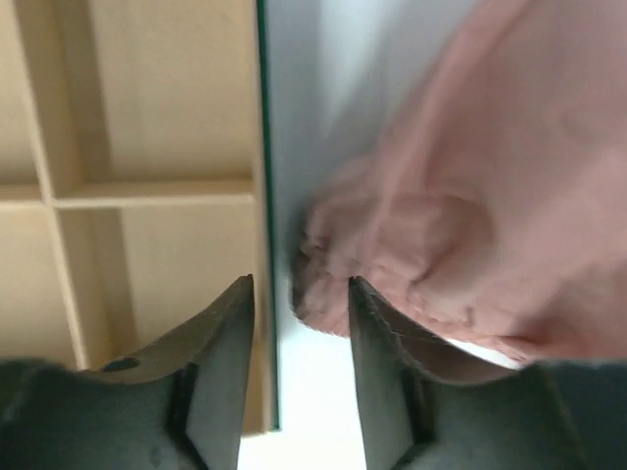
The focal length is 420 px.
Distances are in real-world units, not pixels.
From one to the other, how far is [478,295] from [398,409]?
0.310 feet

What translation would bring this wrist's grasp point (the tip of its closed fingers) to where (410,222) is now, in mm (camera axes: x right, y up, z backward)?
(42, 22, -12)

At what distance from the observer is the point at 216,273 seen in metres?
0.190

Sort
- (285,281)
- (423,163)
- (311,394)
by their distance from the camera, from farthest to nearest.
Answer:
1. (311,394)
2. (285,281)
3. (423,163)

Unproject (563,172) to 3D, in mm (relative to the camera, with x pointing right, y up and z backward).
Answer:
(66, 16, -113)

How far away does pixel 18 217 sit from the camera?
6.73 inches

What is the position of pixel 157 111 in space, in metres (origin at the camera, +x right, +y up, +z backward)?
(-0.063, 0.050, -0.170)

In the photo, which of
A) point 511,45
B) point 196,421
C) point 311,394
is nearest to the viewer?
point 196,421

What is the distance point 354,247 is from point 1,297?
0.502 feet

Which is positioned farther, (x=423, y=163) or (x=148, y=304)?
(x=148, y=304)

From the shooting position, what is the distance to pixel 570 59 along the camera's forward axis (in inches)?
4.51

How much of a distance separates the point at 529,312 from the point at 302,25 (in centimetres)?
14.3

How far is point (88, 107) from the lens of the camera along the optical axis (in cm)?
16.4

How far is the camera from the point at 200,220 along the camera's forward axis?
184 mm

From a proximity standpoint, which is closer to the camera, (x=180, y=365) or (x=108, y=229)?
(x=180, y=365)

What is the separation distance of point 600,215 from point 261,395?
125mm

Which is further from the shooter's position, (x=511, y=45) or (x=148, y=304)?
(x=148, y=304)

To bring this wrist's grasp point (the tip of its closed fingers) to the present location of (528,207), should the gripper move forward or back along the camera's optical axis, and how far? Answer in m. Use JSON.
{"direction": "back", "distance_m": 0.029}

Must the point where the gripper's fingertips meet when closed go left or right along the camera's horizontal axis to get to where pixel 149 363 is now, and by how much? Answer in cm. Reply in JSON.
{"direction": "left", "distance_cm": 2.4}

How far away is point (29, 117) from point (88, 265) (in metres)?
0.060

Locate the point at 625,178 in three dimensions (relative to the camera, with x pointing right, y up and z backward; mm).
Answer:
(81, 15, -110)

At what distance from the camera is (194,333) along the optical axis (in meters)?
0.092

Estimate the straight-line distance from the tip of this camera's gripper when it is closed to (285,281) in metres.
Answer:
0.051

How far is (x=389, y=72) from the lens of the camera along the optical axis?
179mm

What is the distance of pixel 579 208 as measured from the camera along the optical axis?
0.386ft

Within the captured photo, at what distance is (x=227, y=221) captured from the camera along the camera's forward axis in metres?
0.187
